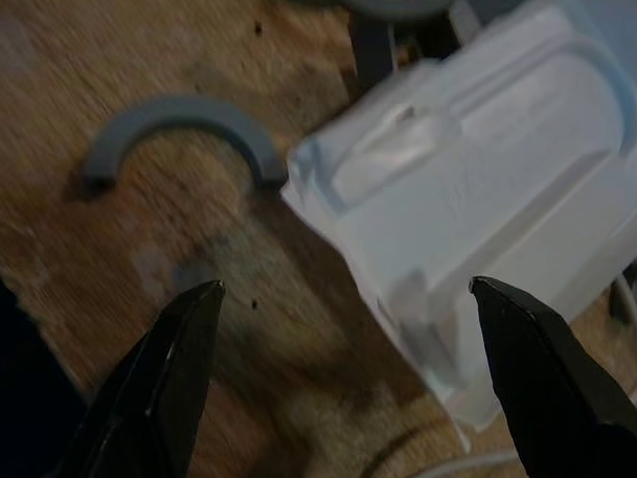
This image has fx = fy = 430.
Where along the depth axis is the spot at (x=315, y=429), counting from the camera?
15.1 cm
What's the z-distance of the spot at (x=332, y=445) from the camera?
15.1 cm
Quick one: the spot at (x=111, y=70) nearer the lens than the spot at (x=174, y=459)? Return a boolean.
false
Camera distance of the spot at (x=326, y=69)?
19.1 cm
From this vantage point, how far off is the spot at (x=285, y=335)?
15.5 cm
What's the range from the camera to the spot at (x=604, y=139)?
17.7 cm
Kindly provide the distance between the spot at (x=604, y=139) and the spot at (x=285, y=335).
15.5 cm
